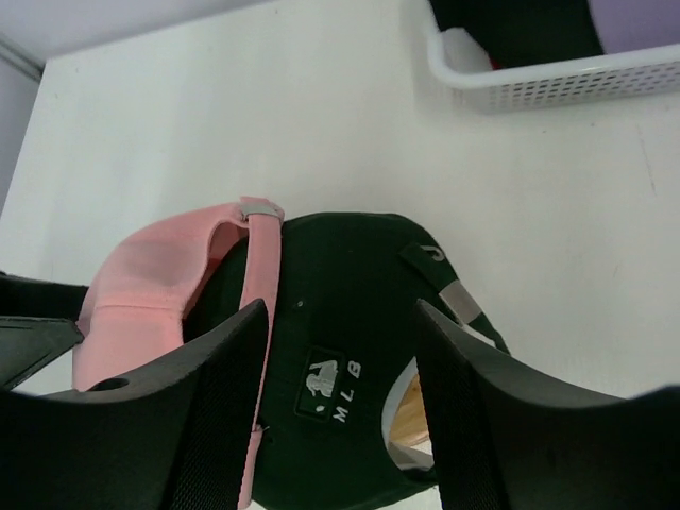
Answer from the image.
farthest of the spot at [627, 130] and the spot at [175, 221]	spot at [627, 130]
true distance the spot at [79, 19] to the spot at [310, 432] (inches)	31
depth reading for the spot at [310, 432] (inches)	7
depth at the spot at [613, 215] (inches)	15
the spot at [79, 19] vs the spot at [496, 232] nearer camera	spot at [496, 232]
